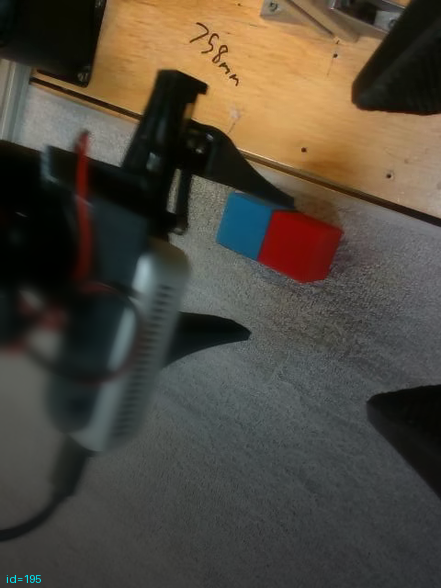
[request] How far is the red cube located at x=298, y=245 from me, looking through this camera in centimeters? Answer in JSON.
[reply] {"result_cm": 35.7}
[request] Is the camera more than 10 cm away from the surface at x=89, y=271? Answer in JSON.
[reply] {"result": true}
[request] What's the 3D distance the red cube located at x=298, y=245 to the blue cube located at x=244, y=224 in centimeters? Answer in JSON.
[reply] {"result_cm": 4.0}
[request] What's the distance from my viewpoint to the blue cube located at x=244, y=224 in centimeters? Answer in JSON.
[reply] {"result_cm": 37.3}
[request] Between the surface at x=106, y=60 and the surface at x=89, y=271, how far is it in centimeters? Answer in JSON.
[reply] {"result_cm": 38.1}
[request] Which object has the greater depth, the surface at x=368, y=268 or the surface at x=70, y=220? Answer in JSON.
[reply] {"result": "surface at x=368, y=268"}
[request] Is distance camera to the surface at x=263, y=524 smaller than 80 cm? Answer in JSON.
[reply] {"result": true}
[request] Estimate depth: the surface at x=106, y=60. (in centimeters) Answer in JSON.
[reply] {"result_cm": 50.8}
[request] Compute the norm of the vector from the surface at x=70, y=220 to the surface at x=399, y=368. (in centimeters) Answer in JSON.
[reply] {"result_cm": 26.0}
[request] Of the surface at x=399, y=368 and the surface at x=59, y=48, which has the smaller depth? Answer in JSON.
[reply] {"result": "surface at x=399, y=368"}
